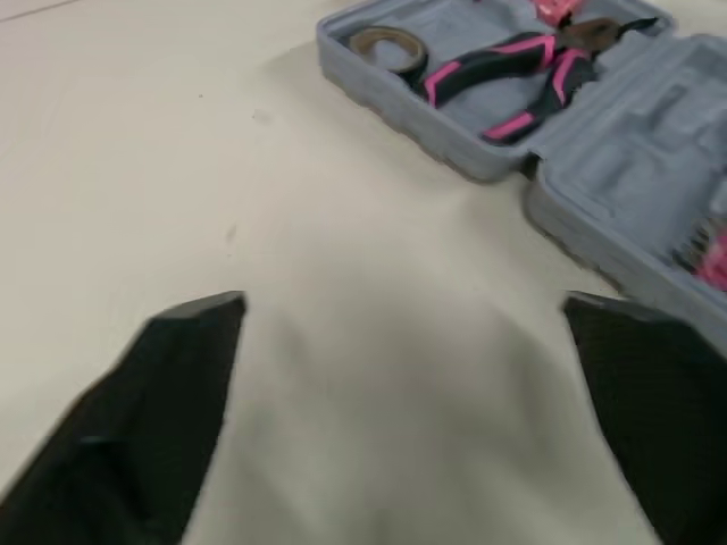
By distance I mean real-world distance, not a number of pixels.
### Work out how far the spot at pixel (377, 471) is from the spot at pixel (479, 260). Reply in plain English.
I'd say 3.4 in.

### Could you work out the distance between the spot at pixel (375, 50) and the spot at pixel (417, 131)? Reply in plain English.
Estimated: 2.4 in.

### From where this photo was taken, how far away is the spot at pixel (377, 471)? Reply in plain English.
Maybe 5.1 in.

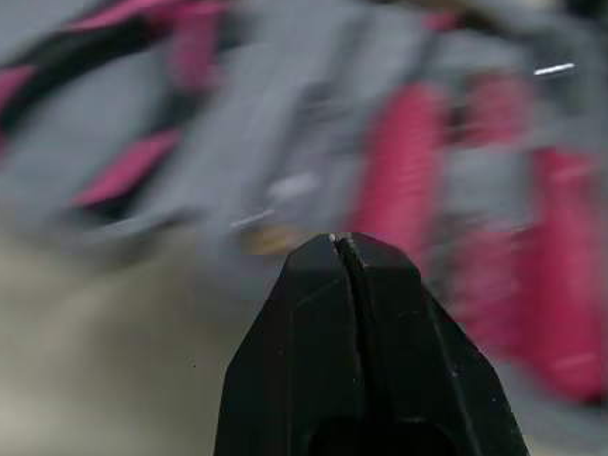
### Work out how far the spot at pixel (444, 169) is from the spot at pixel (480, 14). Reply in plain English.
I'd say 4.1 in.

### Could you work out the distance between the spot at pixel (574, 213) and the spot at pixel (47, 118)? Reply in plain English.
Estimated: 6.6 in.

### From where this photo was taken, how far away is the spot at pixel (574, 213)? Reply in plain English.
Maybe 7.3 in.

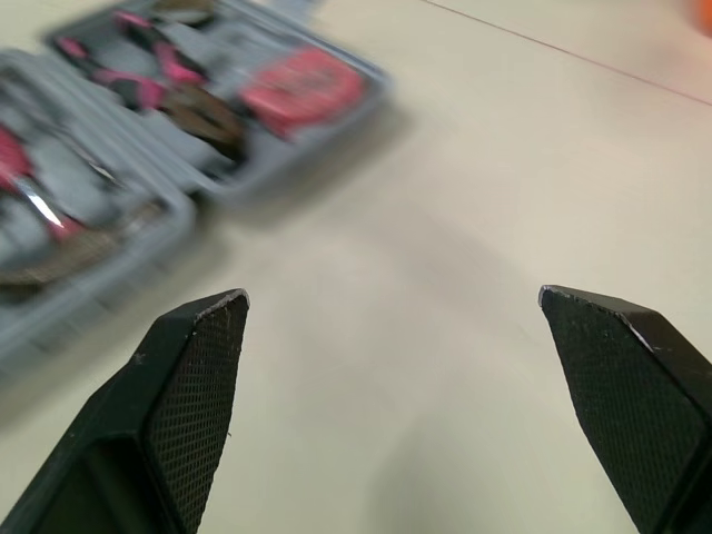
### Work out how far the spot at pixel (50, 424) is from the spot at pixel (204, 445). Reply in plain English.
I'd say 4.7 in.

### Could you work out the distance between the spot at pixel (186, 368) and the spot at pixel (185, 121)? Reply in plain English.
Estimated: 7.9 in.

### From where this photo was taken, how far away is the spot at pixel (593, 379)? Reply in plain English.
Maybe 3.2 in.

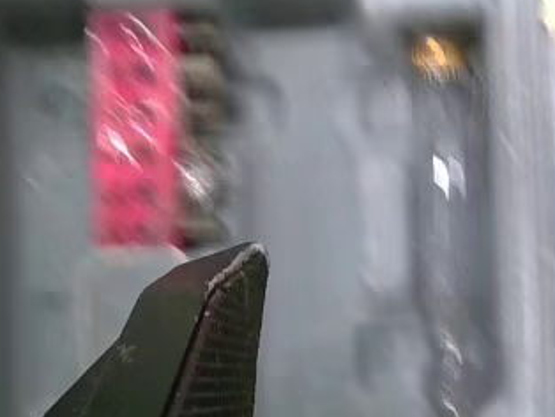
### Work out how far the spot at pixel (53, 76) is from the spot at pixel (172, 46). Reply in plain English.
I'd say 1.1 in.

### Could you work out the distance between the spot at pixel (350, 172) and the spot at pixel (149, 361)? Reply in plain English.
Estimated: 3.0 in.

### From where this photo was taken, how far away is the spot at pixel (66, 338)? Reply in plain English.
Maybe 5.8 in.

